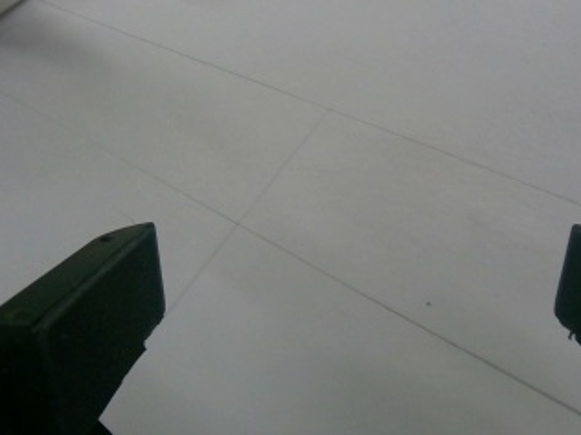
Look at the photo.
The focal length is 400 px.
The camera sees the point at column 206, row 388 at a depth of 7.1 inches.
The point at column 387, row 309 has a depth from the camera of 7.1 inches.
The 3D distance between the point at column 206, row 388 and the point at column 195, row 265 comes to 2.4 inches.
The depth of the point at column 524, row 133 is 8.3 inches.
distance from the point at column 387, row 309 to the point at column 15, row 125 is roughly 11.2 inches
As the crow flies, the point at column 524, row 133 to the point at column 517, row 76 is 1.8 inches.
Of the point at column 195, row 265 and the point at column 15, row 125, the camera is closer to the point at column 195, row 265.
